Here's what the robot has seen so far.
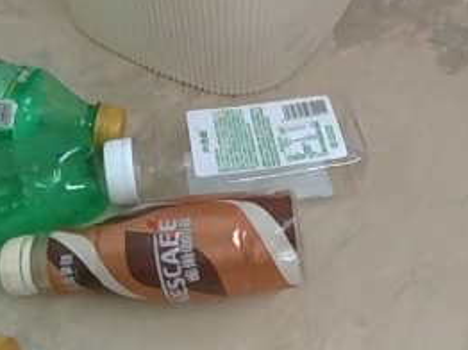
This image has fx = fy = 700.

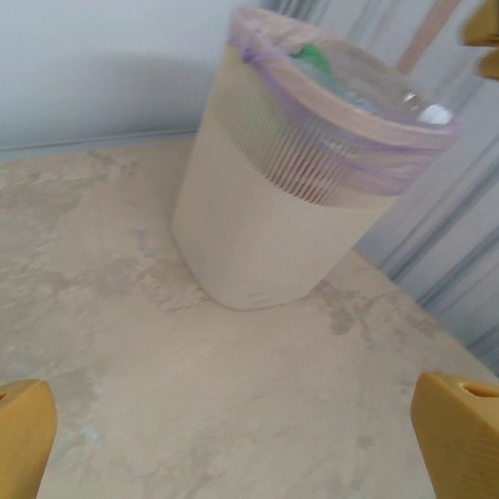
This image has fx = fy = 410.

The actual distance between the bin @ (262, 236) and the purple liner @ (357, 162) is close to 12.9 centimeters.
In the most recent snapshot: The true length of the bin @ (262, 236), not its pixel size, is 37.0 centimeters.
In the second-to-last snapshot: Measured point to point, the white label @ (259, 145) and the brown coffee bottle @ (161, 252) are 9.6 centimeters apart.
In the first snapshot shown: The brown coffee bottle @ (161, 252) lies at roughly 36.0 centimeters from the camera.
